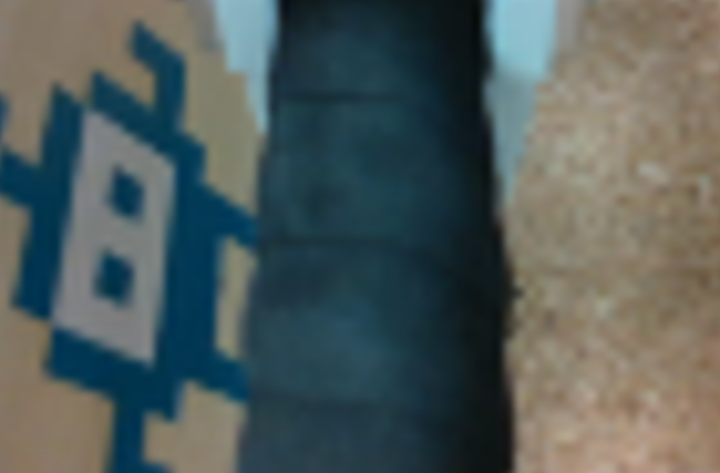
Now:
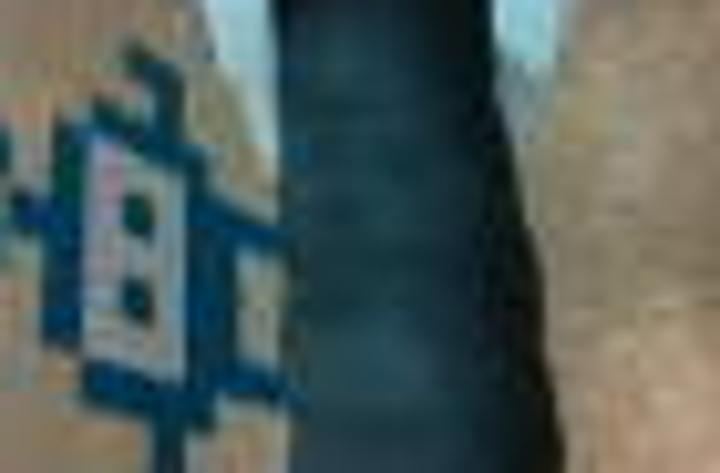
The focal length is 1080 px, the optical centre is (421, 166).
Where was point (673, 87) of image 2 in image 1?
out of view
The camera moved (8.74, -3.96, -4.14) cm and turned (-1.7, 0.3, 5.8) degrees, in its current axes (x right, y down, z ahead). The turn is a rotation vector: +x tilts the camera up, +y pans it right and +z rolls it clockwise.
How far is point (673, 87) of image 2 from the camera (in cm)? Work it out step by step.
In image 1: out of view, so can't triangulate
Depth by eye: about 26.8 cm
